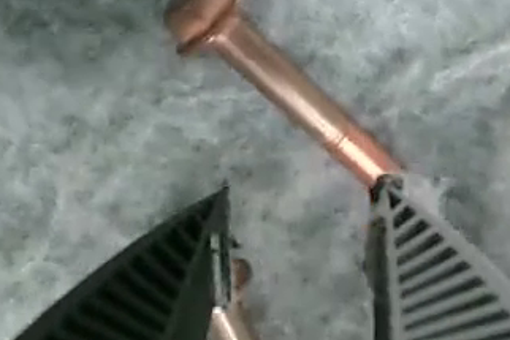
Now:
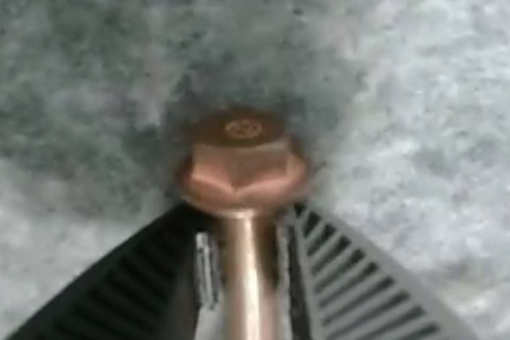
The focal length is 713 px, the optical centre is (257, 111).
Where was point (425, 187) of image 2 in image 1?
out of view
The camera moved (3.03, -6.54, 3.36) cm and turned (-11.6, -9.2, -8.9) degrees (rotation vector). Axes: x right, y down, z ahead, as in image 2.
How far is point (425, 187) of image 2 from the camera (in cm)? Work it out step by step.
Same point in image 1: out of view, so can't triangulate
Depth by eye ≈ 11.3 cm
